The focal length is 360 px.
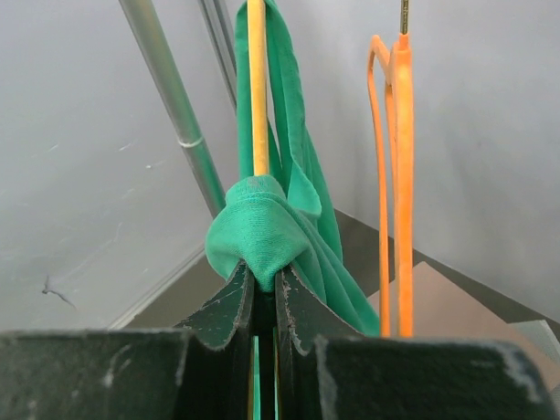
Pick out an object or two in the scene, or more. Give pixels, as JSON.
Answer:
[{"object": "vivid orange hanger", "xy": [400, 173]}, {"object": "pale yellow-orange hanger", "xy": [256, 92]}]

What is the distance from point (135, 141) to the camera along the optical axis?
590 mm

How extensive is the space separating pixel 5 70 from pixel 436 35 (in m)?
0.51

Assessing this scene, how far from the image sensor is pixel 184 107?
281 mm

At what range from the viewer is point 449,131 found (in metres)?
0.43

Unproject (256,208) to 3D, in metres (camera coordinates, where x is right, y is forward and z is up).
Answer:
(-0.008, 0.124, 0.000)

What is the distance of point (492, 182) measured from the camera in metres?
0.44

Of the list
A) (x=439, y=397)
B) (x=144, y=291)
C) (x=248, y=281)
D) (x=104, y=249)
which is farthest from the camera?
(x=144, y=291)

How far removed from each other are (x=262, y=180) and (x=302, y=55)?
450 millimetres

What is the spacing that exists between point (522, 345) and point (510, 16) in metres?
0.40

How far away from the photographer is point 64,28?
18.02 inches

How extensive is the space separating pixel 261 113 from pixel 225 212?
42 mm

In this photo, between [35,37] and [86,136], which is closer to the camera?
[35,37]

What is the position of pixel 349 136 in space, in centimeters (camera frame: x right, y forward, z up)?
(11.0, 56.8, 11.6)

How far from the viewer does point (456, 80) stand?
0.39 meters

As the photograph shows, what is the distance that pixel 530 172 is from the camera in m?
0.40

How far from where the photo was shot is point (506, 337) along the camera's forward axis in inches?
19.18

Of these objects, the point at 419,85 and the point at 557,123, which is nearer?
the point at 557,123
